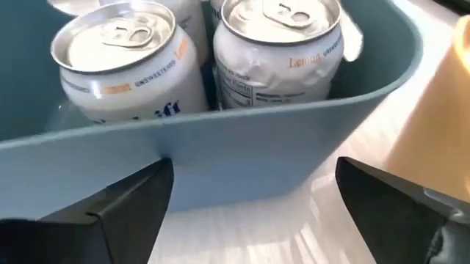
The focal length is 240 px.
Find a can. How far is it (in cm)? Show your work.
Pixel: (123, 50)
Endpoints: (60, 78), (196, 50)
Apparent size = √((196 - 60)² + (78 - 50)²) = 139 px
Real size ≈ 6.7 cm
Distance = focal length × real size / apparent size = 240 × 6.7 / 139 = 11.6 cm
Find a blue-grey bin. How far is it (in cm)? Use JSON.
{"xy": [245, 153], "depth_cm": 11.2}
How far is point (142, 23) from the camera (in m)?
0.121
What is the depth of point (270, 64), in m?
0.114
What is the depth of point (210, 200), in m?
0.170
